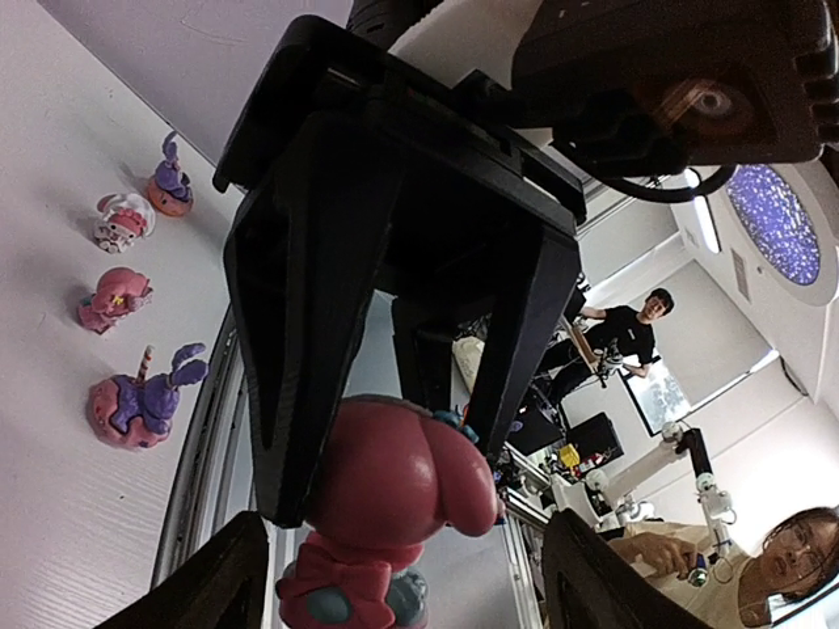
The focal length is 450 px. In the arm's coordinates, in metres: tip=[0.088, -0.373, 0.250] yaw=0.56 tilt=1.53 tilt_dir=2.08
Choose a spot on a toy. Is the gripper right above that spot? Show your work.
Toy: at (395, 478)
Where the gripper would land: (406, 538)
Gap right in the image ≈ -0.016 m
Gap up in the image ≈ 0.003 m
Image right, in the arm's axes = (cos(yaw), sin(yaw)) = (cos(0.56), sin(0.56)) = (0.847, 0.531)
Image up, in the arm's axes = (-sin(yaw), cos(yaw)) = (-0.531, 0.847)
Move = gap right × image right + gap up × image up = -0.016 × (0.847, 0.531) + 0.003 × (-0.531, 0.847) = (-0.015, -0.006) m
Goal = tip + move = (0.088, -0.373) + (-0.015, -0.006) = (0.073, -0.379) m
Length of the move = √((-0.015)² + (-0.006)²) = 0.016 m
Lined up (within 0.02 m)? 0.016 < 0.02, so yes
